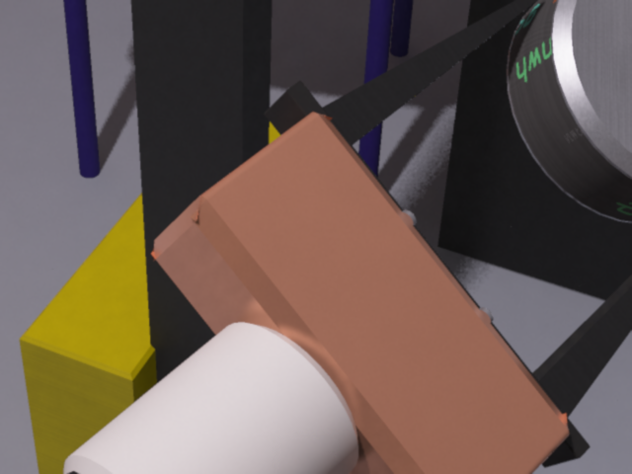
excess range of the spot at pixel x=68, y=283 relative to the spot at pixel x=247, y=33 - 0.31 m
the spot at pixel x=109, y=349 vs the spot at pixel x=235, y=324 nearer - the spot at pixel x=235, y=324
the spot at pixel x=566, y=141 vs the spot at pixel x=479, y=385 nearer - the spot at pixel x=479, y=385
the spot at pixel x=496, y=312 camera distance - 1.75 m
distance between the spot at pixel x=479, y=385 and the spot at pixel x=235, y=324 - 0.07 m
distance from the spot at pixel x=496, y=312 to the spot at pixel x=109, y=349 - 0.64 m
